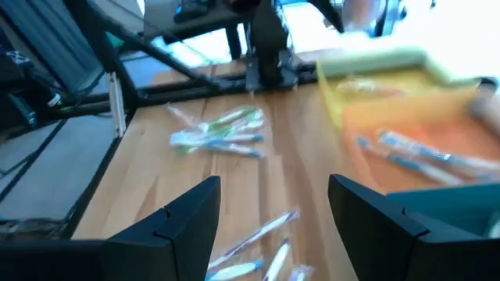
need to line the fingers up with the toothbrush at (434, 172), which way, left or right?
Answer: Right.
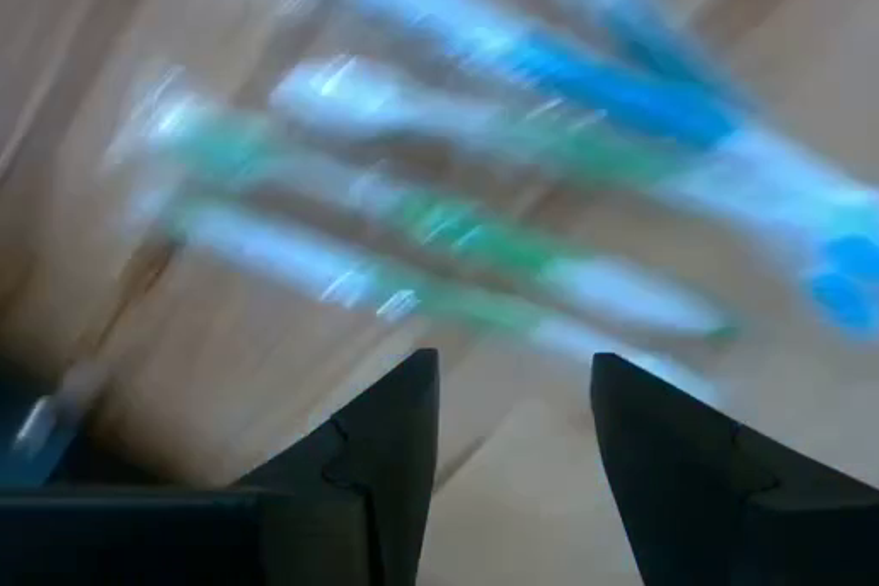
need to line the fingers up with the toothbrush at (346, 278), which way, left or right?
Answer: Left.
